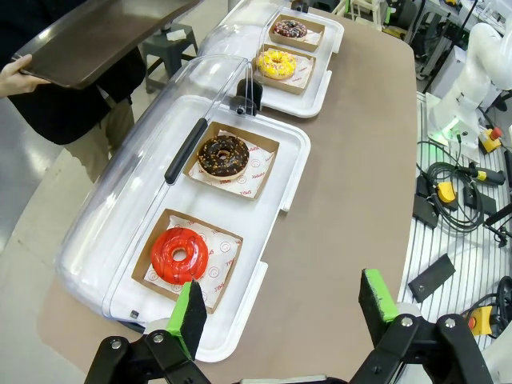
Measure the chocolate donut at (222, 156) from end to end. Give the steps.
True size ≈ 9.2 cm
Opposite edges: (198, 157), (248, 157)
Apparent size = 248 − 198 = 50 px
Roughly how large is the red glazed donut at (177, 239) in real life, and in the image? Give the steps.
True size ≈ 8.9 cm
Opposite edges: (151, 256), (208, 256)
Apparent size = 208 − 151 = 57 px
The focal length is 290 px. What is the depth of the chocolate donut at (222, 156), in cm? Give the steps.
Depth = focal length × true size ÷ apparent size = 290 × 9.2 ÷ 50 = 53.4 cm
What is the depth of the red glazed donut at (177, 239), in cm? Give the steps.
Depth = focal length × true size ÷ apparent size = 290 × 8.9 ÷ 57 = 45.3 cm
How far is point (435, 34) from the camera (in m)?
1.644
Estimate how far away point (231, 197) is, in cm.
51.8
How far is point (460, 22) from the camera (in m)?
1.302
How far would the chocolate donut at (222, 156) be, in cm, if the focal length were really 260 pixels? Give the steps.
Depth = focal length × true size ÷ apparent size = 260 × 9.2 ÷ 50 = 47.8 cm
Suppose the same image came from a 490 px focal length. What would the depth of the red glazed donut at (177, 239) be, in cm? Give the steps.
Depth = focal length × true size ÷ apparent size = 490 × 8.9 ÷ 57 = 76.5 cm
